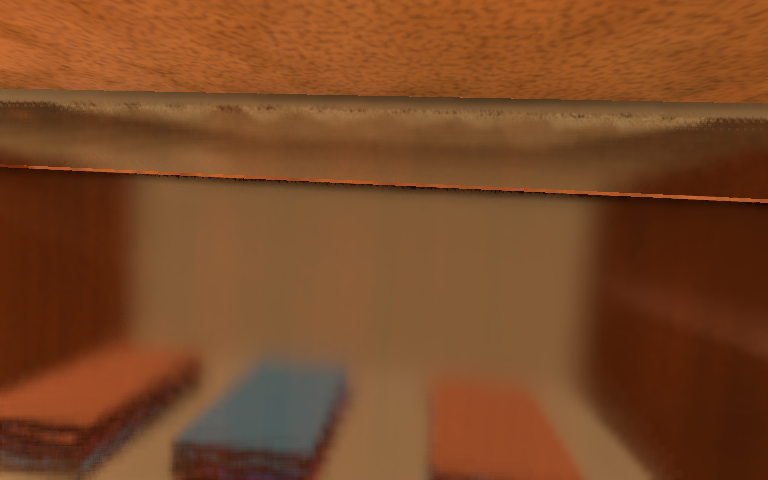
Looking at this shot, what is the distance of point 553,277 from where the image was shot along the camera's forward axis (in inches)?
8.21

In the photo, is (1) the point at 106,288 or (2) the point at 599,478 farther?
(1) the point at 106,288

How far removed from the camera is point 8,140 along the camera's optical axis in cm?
22.3

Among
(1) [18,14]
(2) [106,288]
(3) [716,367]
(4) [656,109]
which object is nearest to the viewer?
(1) [18,14]

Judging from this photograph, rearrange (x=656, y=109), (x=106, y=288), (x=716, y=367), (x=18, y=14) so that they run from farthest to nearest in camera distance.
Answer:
(x=106, y=288)
(x=716, y=367)
(x=656, y=109)
(x=18, y=14)

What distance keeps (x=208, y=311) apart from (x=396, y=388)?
0.451 ft

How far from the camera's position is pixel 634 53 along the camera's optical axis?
126 millimetres

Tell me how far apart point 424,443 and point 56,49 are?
28.4 cm

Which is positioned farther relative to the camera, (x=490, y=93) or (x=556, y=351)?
(x=556, y=351)

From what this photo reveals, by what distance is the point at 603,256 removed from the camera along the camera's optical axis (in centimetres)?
20.5

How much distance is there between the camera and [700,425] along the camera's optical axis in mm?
204

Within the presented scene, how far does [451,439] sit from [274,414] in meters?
0.119

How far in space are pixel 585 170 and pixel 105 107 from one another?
290mm

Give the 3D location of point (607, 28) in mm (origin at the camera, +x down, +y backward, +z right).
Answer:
(-69, -111, 73)

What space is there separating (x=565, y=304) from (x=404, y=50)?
17.1 centimetres

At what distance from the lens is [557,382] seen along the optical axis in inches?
8.32

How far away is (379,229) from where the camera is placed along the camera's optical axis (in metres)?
0.218

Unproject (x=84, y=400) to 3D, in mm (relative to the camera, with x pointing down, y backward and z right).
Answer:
(116, -247, -217)

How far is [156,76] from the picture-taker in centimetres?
17.4

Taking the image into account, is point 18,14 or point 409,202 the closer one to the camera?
point 18,14

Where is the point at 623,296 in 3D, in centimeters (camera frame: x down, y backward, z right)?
(3.4, -20.5, 14.4)

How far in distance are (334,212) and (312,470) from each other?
0.175m

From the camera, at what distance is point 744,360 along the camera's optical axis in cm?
20.0
